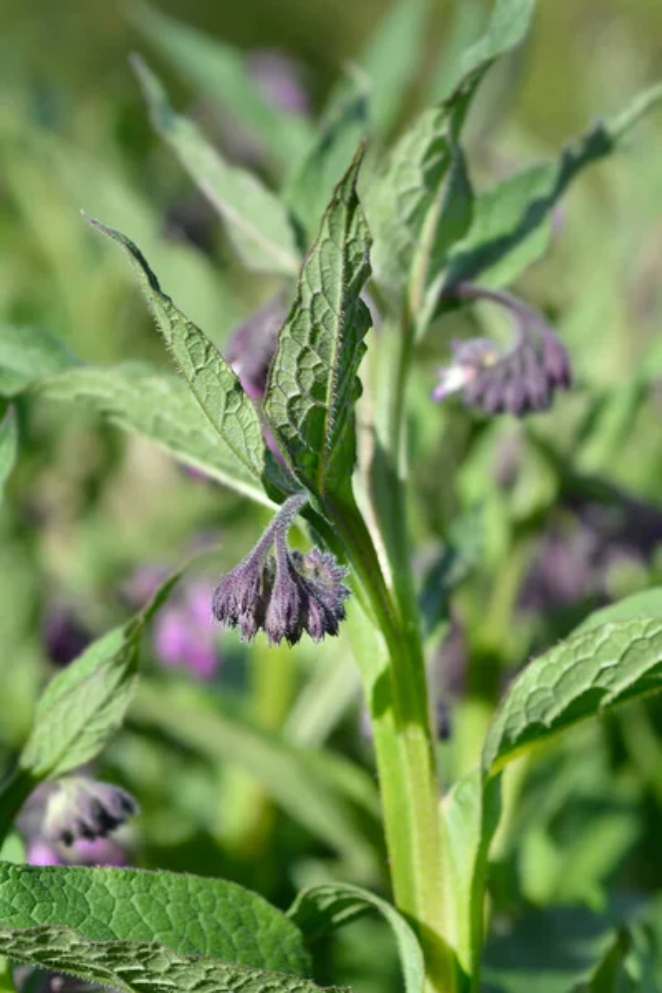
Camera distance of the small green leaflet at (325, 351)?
~0.466 m.
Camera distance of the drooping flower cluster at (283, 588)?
~0.467 m.
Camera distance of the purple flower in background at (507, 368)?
~0.598 m.
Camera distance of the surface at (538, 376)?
~0.600 m.
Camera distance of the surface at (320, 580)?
~0.476 m.
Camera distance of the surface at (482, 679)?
~0.774 m.
